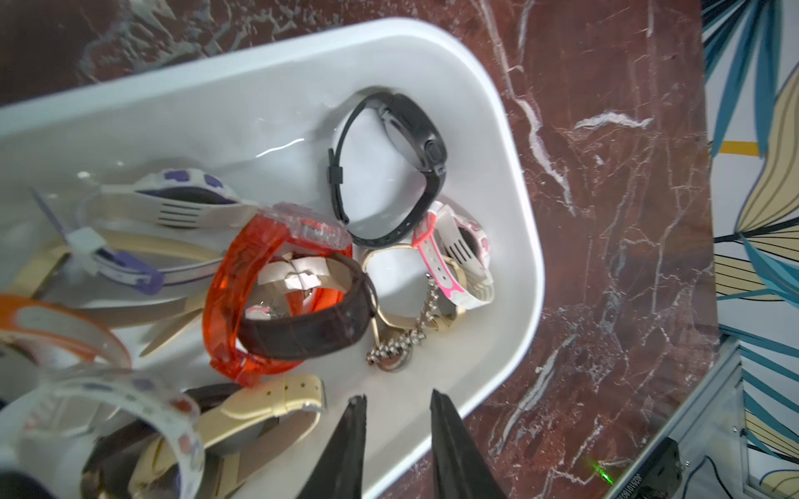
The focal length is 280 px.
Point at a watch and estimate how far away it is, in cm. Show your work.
Location: (176, 198)
Opposite edges: (167, 169), (167, 226)
Size in the image = 226 − 169 = 57 px
True size ≈ 2.4 cm
Distance from the camera = focal length × true size ÷ size in the image = 280 × 2.4 ÷ 57 = 11.8 cm
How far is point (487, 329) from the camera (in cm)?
16.5
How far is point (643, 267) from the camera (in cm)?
31.8
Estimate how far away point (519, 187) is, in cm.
14.1
